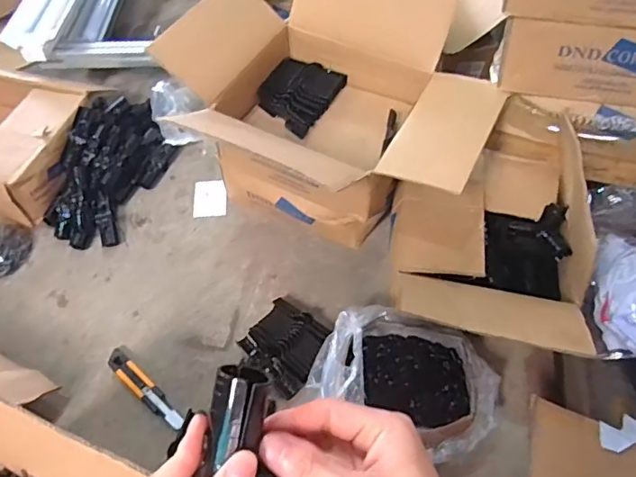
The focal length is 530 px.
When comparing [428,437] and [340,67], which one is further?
[340,67]

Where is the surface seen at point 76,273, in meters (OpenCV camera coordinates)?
(-0.465, 0.067, 1.026)

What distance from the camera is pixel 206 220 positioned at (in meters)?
1.100

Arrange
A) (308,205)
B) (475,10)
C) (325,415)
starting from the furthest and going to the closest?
1. (475,10)
2. (308,205)
3. (325,415)

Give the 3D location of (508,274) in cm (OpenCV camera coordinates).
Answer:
(32.8, 6.1, 92.0)

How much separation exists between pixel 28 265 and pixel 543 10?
1.001m

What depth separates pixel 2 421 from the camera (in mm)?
624

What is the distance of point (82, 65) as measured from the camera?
126.2cm

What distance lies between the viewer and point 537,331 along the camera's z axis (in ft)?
2.340

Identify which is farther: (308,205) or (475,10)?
(475,10)

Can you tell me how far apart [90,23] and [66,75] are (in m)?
0.143

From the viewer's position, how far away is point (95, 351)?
36.66 inches

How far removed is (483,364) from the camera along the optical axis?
83.2cm

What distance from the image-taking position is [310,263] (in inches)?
41.14

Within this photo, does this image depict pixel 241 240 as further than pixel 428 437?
Yes

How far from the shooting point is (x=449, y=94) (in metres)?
0.896

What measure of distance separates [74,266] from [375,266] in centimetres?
58.2

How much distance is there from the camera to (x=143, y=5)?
61.17 inches

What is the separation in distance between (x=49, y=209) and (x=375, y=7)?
74.9 cm

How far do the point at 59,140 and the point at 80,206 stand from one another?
0.139 m

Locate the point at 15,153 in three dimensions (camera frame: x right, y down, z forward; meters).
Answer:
(-0.596, -0.168, 1.052)

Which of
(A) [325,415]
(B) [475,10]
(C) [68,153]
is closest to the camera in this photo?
(A) [325,415]

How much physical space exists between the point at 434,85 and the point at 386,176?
7.62 inches
